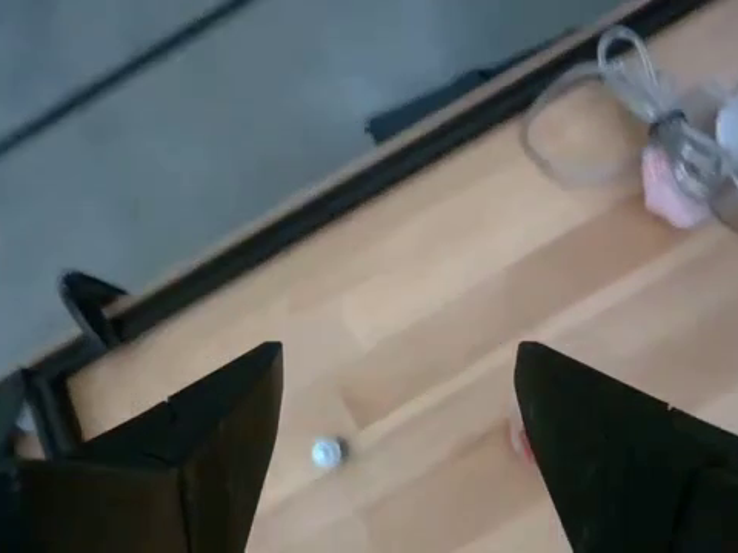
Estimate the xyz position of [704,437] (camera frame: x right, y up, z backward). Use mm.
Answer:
(44, -21, -66)

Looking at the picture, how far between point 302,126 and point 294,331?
1.06 meters

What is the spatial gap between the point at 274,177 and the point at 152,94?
1.622ft

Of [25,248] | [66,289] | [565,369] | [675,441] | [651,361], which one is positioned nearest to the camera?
[675,441]

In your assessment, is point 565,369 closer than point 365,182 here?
Yes

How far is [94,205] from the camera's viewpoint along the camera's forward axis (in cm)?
136.3

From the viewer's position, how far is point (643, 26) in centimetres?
38.0

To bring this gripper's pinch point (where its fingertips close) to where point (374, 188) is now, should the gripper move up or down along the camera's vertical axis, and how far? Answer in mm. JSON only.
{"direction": "up", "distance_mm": 87}

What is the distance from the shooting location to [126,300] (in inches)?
14.52

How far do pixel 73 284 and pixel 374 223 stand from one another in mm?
226

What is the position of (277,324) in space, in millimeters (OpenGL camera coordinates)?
(-68, -36, -367)

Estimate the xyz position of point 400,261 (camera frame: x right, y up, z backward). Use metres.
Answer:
(0.023, 0.011, -0.368)

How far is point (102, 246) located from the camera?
1320mm

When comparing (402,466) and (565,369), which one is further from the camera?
(402,466)

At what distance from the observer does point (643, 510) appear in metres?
0.07

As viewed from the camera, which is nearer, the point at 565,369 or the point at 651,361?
the point at 565,369

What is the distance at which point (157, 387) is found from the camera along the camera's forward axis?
0.37 metres

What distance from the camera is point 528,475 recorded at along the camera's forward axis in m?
0.32

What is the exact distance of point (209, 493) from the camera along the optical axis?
66 mm

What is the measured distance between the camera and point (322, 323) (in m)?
0.36

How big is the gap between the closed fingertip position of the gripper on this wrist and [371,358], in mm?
244

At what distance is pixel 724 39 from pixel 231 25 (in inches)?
54.92

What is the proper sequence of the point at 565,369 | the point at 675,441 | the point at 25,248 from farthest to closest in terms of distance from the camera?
the point at 25,248, the point at 565,369, the point at 675,441

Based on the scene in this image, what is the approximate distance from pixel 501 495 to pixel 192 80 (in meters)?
1.45

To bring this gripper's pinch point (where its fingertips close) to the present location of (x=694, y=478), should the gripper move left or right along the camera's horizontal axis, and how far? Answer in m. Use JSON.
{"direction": "right", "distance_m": 0.031}

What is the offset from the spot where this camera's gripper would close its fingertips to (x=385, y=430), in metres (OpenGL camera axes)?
(0.003, -0.084, -0.226)

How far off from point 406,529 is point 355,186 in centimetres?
24.0
